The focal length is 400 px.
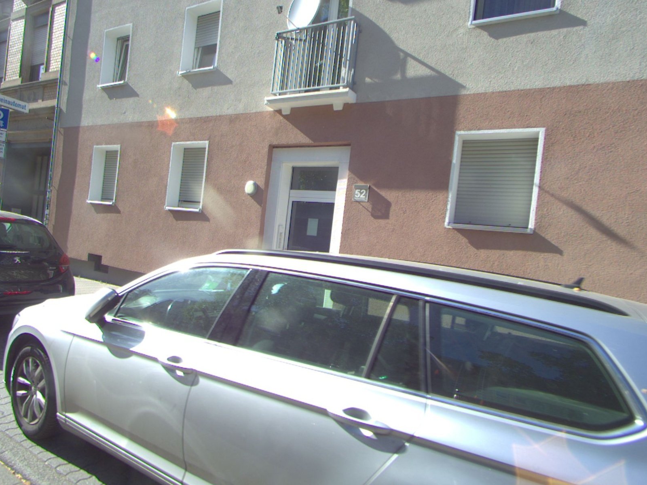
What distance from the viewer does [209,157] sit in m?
7.94

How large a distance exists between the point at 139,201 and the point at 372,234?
5.69 metres

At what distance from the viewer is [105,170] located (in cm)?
1010

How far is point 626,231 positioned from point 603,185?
0.58m

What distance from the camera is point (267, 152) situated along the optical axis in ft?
24.1

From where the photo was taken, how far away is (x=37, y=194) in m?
12.7

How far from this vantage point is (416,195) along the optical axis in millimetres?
6030

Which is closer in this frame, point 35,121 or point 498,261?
point 498,261

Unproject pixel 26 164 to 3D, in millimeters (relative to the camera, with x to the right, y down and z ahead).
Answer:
(-9712, -2467, 12632)

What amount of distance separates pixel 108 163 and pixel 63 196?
1655 millimetres

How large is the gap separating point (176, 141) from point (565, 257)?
7.33 meters

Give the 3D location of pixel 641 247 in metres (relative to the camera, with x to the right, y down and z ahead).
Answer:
(3.65, 0.06, 4.80)

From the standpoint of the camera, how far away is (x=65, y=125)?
10.5 meters

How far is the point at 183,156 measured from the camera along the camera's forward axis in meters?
8.79

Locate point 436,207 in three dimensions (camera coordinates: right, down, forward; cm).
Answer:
(162, -49, 589)

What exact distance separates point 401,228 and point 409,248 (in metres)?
0.33

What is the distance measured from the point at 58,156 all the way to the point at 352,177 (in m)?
8.72

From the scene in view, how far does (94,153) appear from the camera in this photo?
32.3 ft

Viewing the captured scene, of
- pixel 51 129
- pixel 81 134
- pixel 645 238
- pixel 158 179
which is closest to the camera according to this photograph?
pixel 645 238

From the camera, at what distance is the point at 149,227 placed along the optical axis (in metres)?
8.70

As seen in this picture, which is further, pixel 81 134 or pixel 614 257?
pixel 81 134

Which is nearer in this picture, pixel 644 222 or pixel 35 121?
pixel 644 222

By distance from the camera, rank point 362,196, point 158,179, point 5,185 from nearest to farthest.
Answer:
point 362,196, point 158,179, point 5,185
